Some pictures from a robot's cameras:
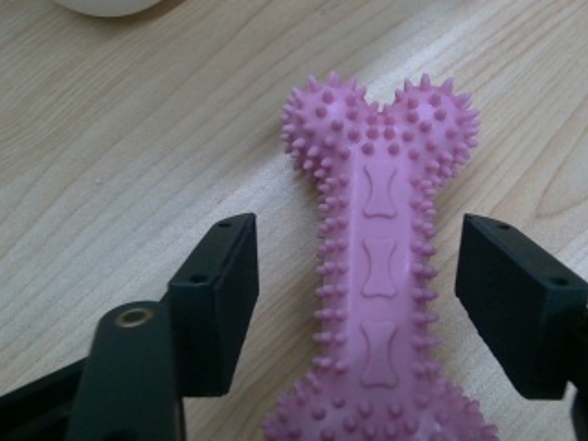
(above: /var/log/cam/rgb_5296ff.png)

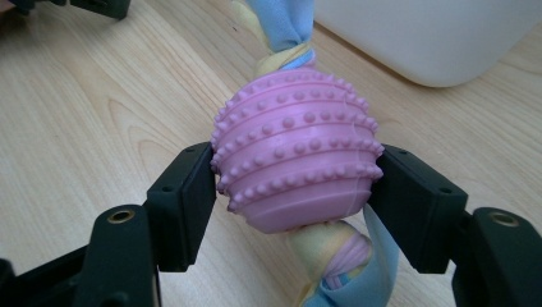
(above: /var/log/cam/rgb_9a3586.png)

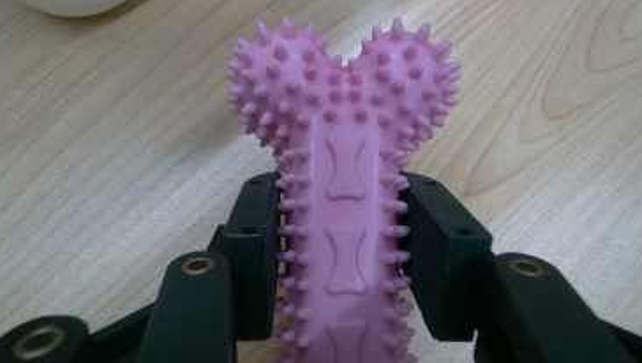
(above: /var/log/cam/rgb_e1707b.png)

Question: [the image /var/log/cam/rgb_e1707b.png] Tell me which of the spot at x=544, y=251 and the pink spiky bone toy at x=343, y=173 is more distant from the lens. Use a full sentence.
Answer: Of the spot at x=544, y=251 and the pink spiky bone toy at x=343, y=173, the more distant from the viewpoint is the spot at x=544, y=251.

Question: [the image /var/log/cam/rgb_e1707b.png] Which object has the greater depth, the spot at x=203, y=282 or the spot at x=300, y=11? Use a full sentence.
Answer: Of the two, the spot at x=203, y=282 and the spot at x=300, y=11, the farther is the spot at x=300, y=11.

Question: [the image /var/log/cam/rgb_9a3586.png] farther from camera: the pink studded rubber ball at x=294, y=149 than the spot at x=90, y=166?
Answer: no

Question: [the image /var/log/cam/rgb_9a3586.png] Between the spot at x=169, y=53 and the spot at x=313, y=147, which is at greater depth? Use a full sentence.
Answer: In terms of distance to the camera, between the spot at x=169, y=53 and the spot at x=313, y=147 the larger belongs to the spot at x=169, y=53.

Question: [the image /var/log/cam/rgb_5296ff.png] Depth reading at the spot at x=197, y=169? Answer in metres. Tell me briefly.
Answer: The spot at x=197, y=169 is at a depth of 0.142 meters.

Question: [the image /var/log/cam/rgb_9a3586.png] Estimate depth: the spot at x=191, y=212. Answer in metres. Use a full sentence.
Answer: The z-distance from the camera to the spot at x=191, y=212 is 0.076 meters.

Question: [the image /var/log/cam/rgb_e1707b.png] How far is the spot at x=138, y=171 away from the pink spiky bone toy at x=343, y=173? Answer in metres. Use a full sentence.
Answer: Between the spot at x=138, y=171 and the pink spiky bone toy at x=343, y=173, the distance is 0.099 meters.

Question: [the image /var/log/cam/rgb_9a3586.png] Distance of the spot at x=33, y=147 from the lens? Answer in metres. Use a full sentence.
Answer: Relative to the camera, the spot at x=33, y=147 sits at a depth of 0.189 meters.

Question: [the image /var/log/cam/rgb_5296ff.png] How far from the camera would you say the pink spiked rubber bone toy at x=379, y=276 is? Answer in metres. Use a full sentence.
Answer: Relative to the camera, the pink spiked rubber bone toy at x=379, y=276 sits at a depth of 0.085 meters.

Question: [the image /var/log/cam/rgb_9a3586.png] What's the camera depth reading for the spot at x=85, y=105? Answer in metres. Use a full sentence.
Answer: From the lens, the spot at x=85, y=105 is about 0.200 meters away.

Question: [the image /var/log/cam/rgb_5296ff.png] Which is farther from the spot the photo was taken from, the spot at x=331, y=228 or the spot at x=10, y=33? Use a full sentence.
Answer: Out of the spot at x=331, y=228 and the spot at x=10, y=33, the one further from the camera is the spot at x=10, y=33.

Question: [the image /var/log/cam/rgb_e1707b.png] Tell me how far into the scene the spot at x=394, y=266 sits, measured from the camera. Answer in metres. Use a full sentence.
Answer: Looking through the camera, the spot at x=394, y=266 is about 0.076 meters away.

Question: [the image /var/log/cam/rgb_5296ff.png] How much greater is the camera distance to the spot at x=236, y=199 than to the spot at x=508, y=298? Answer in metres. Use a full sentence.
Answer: Seen from the camera, the spot at x=236, y=199 lies further off than the spot at x=508, y=298 by about 0.062 meters.

